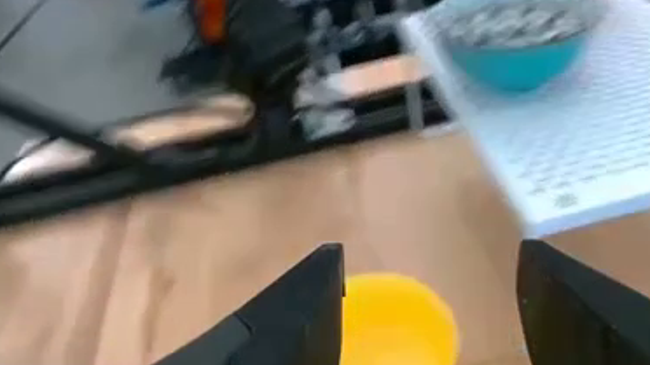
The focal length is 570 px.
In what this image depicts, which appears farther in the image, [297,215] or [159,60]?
[159,60]

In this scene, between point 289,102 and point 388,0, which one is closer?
point 289,102

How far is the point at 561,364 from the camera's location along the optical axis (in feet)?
0.272

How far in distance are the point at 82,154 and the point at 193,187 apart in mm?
165

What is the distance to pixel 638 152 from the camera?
0.322 m

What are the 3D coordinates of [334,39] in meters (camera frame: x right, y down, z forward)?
(0.043, -0.570, 2.237)

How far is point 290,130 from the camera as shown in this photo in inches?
24.96

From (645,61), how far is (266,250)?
1.168 feet

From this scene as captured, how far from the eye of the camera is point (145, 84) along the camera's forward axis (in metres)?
2.861

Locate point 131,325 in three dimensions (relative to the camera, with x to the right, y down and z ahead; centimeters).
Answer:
(-16.2, 12.1, 49.4)

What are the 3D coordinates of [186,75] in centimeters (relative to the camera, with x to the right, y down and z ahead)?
(-67.4, -52.5, 282.5)

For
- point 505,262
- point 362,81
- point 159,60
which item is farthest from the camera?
point 159,60

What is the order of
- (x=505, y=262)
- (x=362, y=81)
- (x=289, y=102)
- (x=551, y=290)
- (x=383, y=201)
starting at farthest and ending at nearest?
(x=362, y=81) → (x=289, y=102) → (x=383, y=201) → (x=505, y=262) → (x=551, y=290)

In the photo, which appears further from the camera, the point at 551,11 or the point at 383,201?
the point at 383,201

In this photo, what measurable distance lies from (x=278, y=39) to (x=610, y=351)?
520 mm

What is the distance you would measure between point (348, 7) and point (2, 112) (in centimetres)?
179.1

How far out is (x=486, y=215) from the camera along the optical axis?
0.505m

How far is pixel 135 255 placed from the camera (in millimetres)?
568

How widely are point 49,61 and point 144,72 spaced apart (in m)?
0.788

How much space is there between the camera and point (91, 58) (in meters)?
3.288

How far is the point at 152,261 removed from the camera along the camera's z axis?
0.555 metres

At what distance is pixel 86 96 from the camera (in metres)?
2.876

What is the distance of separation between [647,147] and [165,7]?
2888 millimetres
